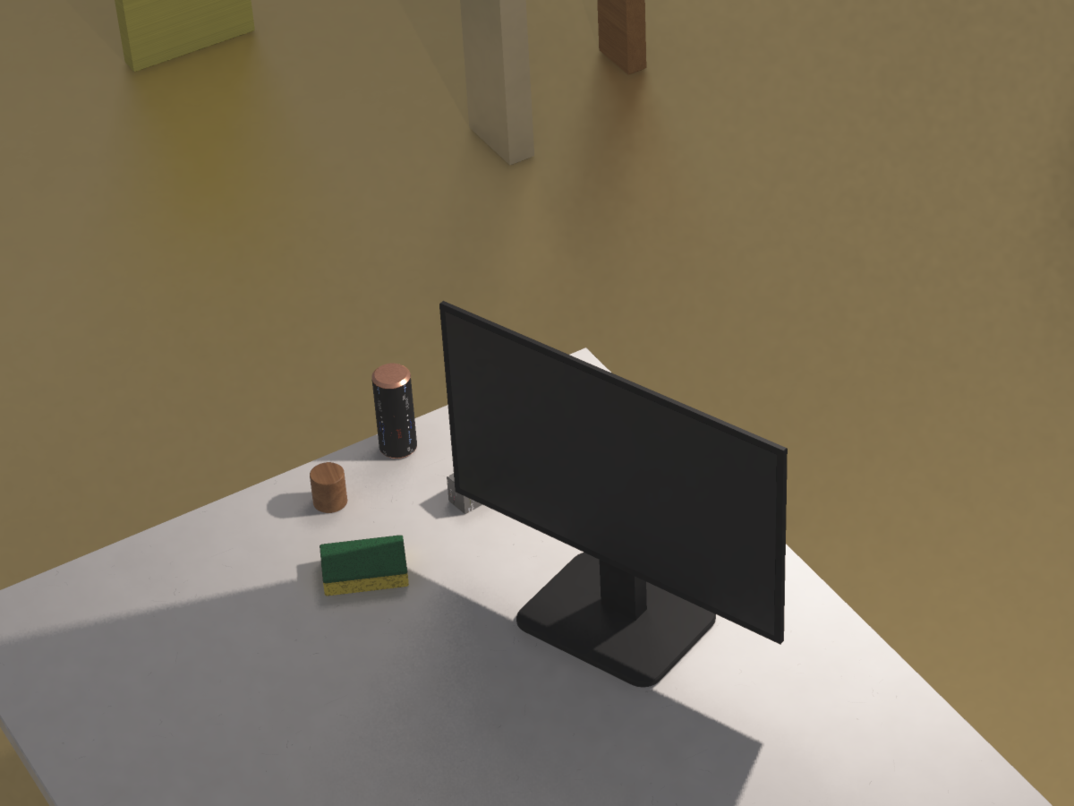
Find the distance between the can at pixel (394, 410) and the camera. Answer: Roughly 3.76 m.
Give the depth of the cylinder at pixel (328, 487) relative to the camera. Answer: Estimated at 3.71 m.
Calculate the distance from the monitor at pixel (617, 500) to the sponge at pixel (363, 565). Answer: approx 0.40 m
